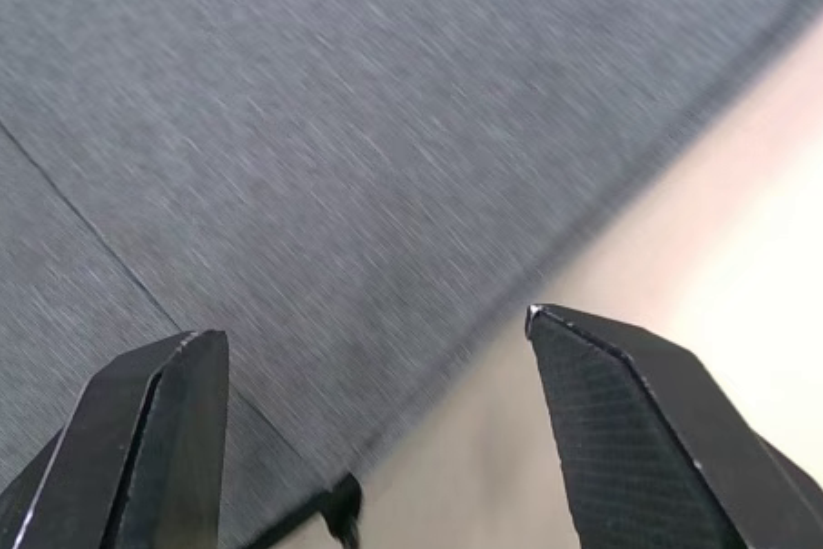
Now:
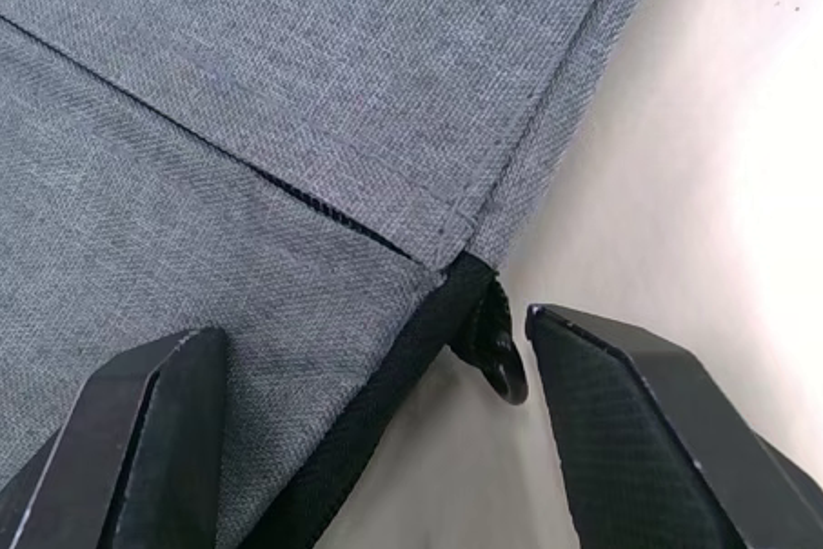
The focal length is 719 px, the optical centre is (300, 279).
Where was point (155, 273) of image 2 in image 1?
hidden
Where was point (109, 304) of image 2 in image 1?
hidden
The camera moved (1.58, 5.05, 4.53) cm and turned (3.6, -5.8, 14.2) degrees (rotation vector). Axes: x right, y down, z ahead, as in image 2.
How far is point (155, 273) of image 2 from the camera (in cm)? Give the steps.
Match in image 1: hidden, so can't triangulate
Estimated depth ≈ 10.1 cm
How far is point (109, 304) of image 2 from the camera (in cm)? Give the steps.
Match in image 1: hidden, so can't triangulate
Estimated depth ≈ 10.1 cm
